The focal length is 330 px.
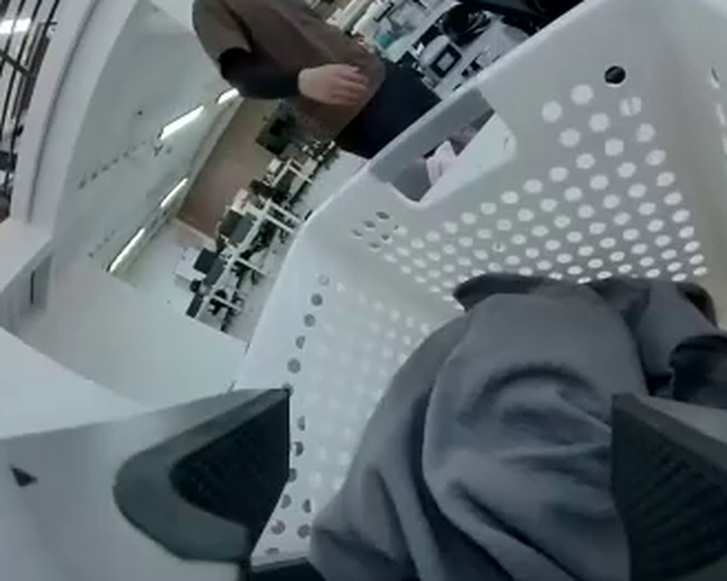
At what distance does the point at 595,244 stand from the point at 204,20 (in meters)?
1.250

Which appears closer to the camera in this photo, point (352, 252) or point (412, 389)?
point (412, 389)

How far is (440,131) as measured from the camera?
0.501ft

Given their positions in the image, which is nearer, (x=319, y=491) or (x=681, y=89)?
(x=681, y=89)

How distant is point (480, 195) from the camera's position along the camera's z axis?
17.5 centimetres

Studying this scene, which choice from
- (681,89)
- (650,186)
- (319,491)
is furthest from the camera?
(319,491)

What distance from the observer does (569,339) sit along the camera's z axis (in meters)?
0.132

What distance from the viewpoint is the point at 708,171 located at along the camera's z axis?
10.0cm

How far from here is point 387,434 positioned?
0.163 m

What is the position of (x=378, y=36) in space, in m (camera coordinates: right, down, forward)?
(0.032, -1.807, 1.997)

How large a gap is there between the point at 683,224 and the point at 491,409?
0.157 metres

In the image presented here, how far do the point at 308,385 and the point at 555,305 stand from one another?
0.161 meters

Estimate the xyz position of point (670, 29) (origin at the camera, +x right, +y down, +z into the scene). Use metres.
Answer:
(0.108, -0.093, 0.065)

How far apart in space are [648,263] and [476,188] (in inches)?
5.14

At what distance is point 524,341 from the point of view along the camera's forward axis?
139 mm

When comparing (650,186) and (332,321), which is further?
(332,321)

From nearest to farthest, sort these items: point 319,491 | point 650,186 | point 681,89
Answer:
1. point 681,89
2. point 650,186
3. point 319,491

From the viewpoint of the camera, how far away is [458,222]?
0.198 m

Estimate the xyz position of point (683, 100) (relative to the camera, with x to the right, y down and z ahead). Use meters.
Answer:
(0.132, -0.077, 0.085)

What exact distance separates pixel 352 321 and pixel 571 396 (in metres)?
0.166

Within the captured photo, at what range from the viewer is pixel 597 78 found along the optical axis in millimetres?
97

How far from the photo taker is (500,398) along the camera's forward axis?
127 millimetres

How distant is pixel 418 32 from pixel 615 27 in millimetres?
2548
